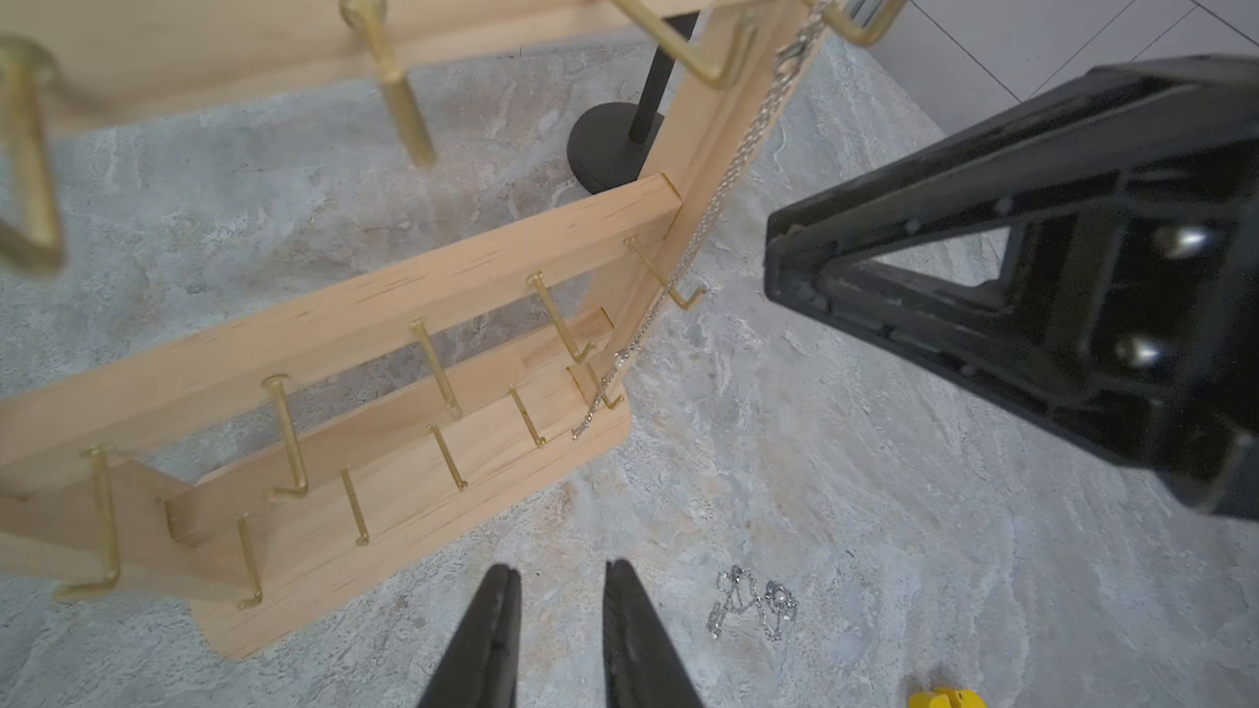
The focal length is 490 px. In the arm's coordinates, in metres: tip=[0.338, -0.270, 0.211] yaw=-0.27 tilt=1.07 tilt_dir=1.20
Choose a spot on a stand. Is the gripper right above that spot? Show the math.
Stand: pixel (334, 331)
Spot straight below the gripper: (498, 622)
Offset right in the image ≈ -0.059 m
Offset up in the image ≈ 0.056 m
Image right, in the arm's axes = (cos(yaw), sin(yaw)) = (cos(-0.27), sin(-0.27)) = (0.964, -0.267)
Image up, in the arm's axes = (-sin(yaw), cos(yaw)) = (0.267, 0.964)
Move = offset right × image right + offset up × image up = -0.059 × (0.964, -0.267) + 0.056 × (0.267, 0.964) = (-0.042, 0.070) m
Target = tip + move = (0.338, -0.270) + (-0.042, 0.070) = (0.296, -0.200) m
Distance to move = √((-0.042)² + 0.070²) = 0.082 m
Lined up (within 0.02 m)? 0.082 ≥ 0.02, so no
